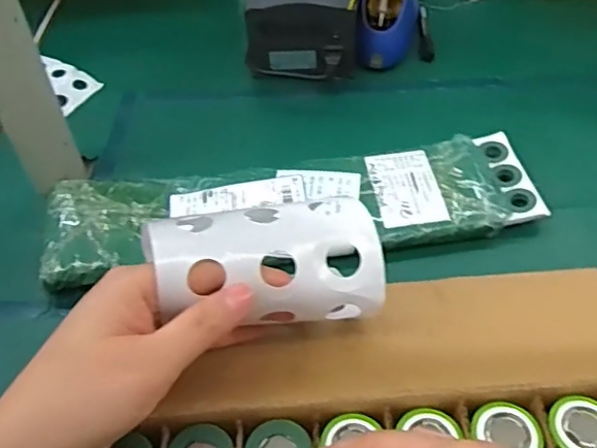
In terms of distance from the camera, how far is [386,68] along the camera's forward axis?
2.467ft

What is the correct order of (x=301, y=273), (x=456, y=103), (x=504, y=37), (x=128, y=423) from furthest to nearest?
1. (x=504, y=37)
2. (x=456, y=103)
3. (x=301, y=273)
4. (x=128, y=423)

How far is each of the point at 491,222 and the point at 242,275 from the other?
0.333 metres

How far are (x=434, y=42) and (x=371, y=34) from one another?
104 millimetres

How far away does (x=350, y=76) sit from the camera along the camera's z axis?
740mm

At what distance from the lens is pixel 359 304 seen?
307mm

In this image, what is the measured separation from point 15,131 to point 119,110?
195 mm

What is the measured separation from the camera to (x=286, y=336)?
33.5cm

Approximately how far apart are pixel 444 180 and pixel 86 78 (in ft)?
1.518

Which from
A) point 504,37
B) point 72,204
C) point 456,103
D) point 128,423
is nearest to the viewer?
point 128,423

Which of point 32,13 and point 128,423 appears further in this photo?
point 32,13

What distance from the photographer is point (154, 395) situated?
25.7 centimetres

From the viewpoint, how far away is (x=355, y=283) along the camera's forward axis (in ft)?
0.989

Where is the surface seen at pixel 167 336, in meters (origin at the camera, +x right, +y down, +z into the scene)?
(-0.056, 0.048, 0.259)

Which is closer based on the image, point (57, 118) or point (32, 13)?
point (57, 118)

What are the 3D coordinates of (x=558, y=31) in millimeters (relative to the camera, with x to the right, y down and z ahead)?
(354, -262, 824)

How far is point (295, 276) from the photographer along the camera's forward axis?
0.292 meters

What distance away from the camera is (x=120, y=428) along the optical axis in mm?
256

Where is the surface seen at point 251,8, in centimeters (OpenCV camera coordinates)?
(-5.3, -24.0, 67.4)

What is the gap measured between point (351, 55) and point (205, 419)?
0.537 meters

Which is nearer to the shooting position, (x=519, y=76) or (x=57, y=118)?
(x=57, y=118)

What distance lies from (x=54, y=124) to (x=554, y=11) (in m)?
0.679

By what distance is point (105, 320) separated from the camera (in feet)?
0.869
